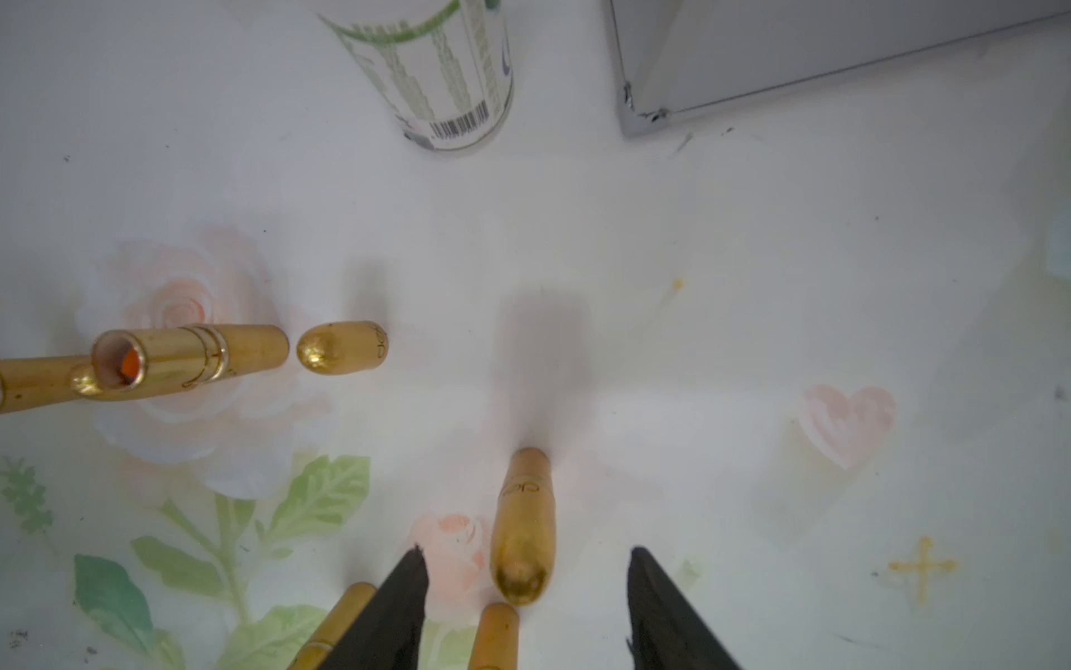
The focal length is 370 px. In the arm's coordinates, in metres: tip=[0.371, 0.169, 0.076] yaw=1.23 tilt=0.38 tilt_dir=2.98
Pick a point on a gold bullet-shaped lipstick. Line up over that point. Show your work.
Gold bullet-shaped lipstick: at (522, 536)
Where the gripper would land: (528, 564)
Offset right in the picture: about -0.002 m
Offset up in the picture: about 0.006 m
Picture right, in the arm's axes = (cos(yaw), sin(yaw)) = (cos(1.23), sin(1.23)) = (0.334, 0.942)
Picture up, in the arm's axes = (-sin(yaw), cos(yaw)) = (-0.942, 0.334)
Move = offset right * picture right + offset up * picture up = -0.002 * (0.334, 0.942) + 0.006 * (-0.942, 0.334) = (-0.006, 0.000) m
Goal = tip + move = (0.371, 0.169) + (-0.006, 0.000) = (0.365, 0.169) m
Distance to move = sqrt((-0.006)^2 + 0.000^2) = 0.006 m
Lined up before moving (within 0.02 m)? 0.006 < 0.02, so yes
